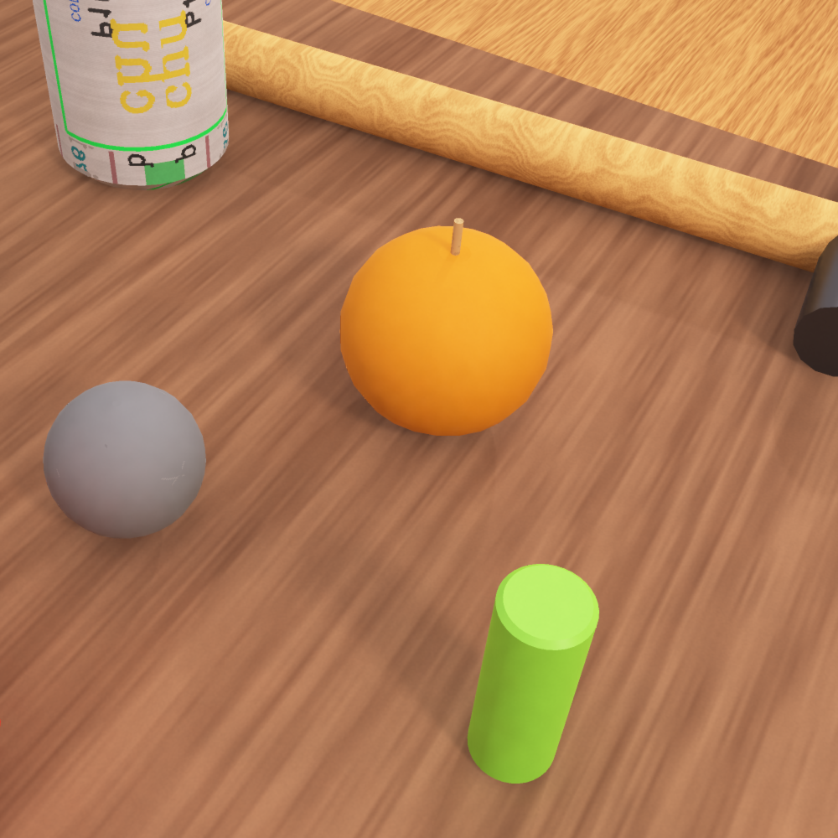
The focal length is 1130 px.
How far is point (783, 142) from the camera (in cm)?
187.3
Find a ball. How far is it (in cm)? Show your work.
Pixel: (124, 459)
Edge pixels: (67, 403), (180, 516)
Apparent span = sqrt((180 - 67)^2 + (516 - 403)^2) = 160 px
Actual span ≈ 3.9 cm
Depth = focal length * actual span / apparent span = 1130 * 3.9 / 160 = 27.5 cm
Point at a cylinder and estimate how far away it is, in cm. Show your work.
Pixel: (530, 670)
Edge pixels: (481, 664), (577, 683)
Apparent span = sqrt((577 - 481)^2 + (683 - 664)^2) = 98 px
Actual span ≈ 2.0 cm
Depth = focal length * actual span / apparent span = 1130 * 2.0 / 98 = 23.1 cm
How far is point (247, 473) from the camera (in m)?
0.312
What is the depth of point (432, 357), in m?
0.290
